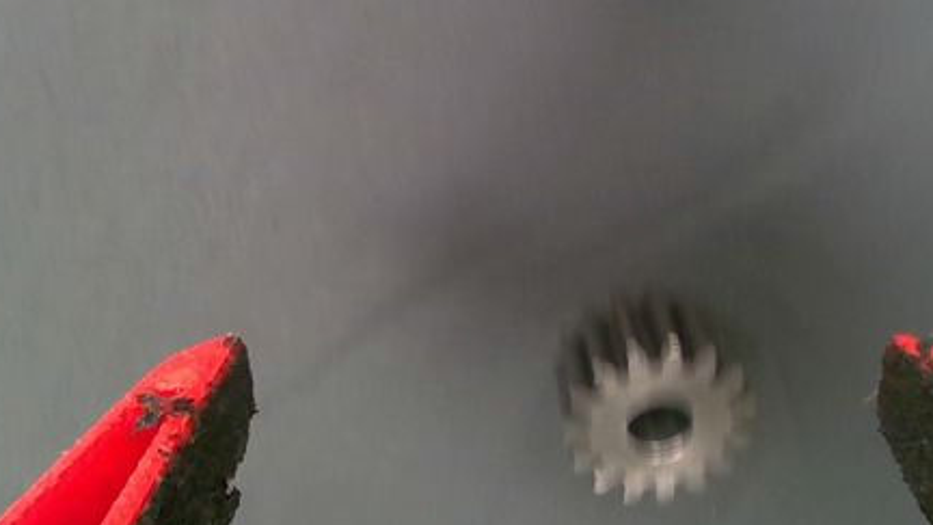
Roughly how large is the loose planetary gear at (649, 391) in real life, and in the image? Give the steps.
Actual span ≈ 4.5 cm
Opposite edges: (616, 300), (686, 491)
Span in pixels = sqrt((686 - 616)^2 + (491 - 300)^2) = 203 px
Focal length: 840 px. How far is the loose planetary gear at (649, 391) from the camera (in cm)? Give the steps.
Distance = focal length * actual span / span in pixels = 840 * 4.5 / 203 = 18.6 cm
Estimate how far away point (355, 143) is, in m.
0.179
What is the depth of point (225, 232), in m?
0.186
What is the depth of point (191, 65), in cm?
17.1
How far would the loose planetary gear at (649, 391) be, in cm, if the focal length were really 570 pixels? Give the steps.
Distance = focal length * actual span / span in pixels = 570 * 4.5 / 203 = 12.6 cm
